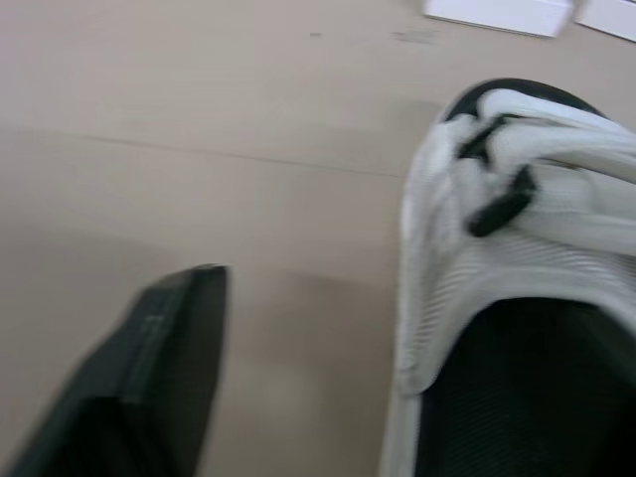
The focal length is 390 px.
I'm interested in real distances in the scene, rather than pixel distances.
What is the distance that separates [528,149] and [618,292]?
0.04 meters

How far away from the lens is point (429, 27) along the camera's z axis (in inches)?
9.76

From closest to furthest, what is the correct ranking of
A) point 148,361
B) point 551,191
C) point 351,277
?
point 148,361, point 551,191, point 351,277

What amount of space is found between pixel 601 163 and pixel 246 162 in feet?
0.40

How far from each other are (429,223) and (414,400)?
4.3 centimetres

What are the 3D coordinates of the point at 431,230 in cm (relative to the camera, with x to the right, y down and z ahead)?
(2.8, -0.2, 9.8)

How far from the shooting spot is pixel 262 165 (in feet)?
0.53

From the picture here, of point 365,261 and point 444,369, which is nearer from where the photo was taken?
point 444,369

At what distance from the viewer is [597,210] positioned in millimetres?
81

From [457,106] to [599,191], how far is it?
0.06 meters

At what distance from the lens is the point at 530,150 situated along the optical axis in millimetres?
89

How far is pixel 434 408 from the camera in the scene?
80 mm

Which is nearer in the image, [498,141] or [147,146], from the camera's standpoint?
[498,141]

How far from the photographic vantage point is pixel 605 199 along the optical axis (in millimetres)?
85

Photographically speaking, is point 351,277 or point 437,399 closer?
point 437,399

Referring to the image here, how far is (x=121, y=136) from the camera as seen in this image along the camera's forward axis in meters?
0.17

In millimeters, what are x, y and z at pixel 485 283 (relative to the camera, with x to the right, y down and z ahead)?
(33, 9, 77)

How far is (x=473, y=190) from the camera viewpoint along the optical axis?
0.09 metres

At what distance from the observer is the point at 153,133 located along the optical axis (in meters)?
0.17

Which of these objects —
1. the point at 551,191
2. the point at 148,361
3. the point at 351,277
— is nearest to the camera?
the point at 148,361

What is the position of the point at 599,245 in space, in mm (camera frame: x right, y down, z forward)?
(56, 1, 77)

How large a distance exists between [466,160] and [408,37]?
0.17 meters

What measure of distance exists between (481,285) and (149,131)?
0.497 feet
